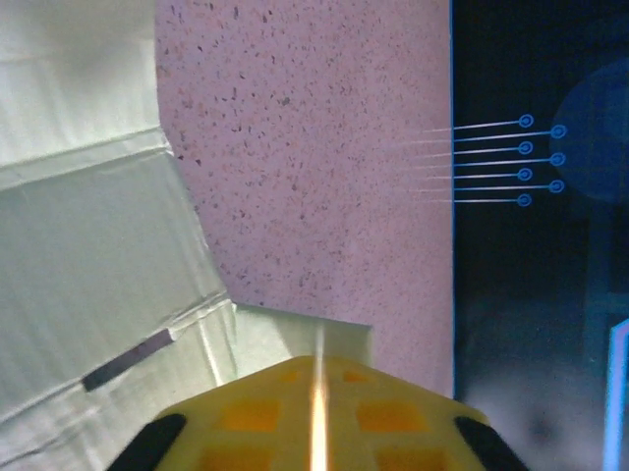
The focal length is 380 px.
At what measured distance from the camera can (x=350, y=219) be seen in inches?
10.44

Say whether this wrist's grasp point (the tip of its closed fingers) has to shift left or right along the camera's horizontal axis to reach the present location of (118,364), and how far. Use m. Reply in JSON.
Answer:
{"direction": "left", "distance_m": 0.062}

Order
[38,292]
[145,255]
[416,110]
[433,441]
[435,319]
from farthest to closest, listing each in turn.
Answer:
[435,319], [416,110], [145,255], [38,292], [433,441]

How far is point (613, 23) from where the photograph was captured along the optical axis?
46.4cm

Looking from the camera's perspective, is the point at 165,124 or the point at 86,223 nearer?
the point at 86,223

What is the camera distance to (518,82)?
1.726 feet

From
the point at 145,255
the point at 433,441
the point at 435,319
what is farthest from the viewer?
the point at 435,319

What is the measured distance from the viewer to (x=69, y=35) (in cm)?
10.5

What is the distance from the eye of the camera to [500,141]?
0.55 meters

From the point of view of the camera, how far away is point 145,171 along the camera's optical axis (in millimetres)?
127

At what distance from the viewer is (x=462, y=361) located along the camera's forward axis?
2.063ft

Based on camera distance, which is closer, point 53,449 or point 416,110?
point 53,449

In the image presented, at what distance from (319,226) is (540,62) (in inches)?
18.44

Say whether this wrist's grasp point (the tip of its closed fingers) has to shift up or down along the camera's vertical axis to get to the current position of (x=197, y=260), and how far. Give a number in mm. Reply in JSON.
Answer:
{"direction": "up", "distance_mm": 24}

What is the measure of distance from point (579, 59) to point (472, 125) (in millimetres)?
147

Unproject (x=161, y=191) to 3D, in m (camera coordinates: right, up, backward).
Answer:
(-0.053, 0.015, -0.132)

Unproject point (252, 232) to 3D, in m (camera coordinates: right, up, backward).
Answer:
(-0.029, 0.001, -0.178)

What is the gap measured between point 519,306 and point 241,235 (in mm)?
537

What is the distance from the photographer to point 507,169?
551 millimetres

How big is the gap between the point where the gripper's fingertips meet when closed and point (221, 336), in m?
0.07

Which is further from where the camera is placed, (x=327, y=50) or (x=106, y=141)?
(x=327, y=50)

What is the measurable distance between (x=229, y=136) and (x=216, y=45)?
3.6cm

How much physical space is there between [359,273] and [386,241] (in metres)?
0.06

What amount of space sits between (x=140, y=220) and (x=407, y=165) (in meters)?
0.29

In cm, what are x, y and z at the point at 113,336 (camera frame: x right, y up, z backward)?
(-6.1, -3.1, -11.6)

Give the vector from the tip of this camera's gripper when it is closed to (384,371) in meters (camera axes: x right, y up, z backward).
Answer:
(0.060, -0.085, -0.241)

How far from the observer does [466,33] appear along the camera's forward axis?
55.0 cm
